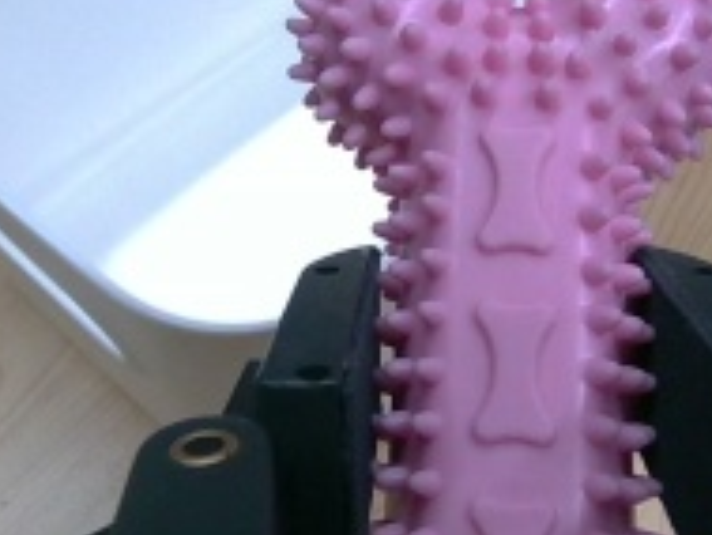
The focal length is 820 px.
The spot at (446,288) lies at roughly 8.6 cm from the camera.
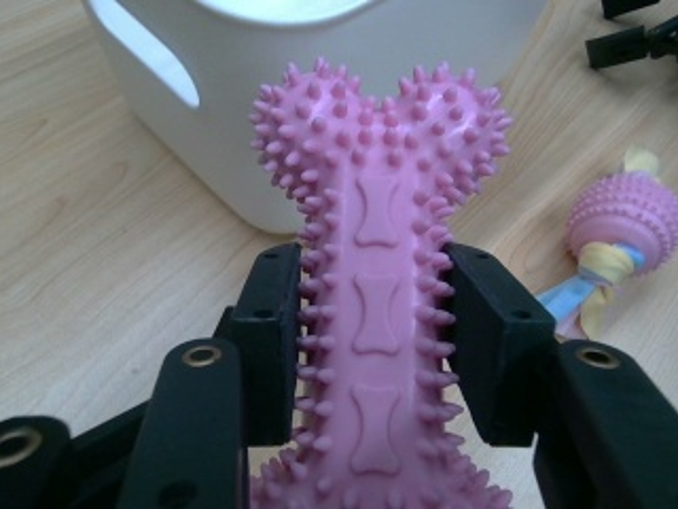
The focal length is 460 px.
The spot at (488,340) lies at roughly 7.6 cm from the camera.
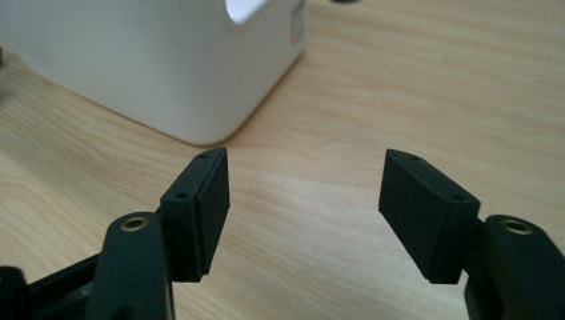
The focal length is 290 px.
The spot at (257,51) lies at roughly 20.2 cm from the camera.
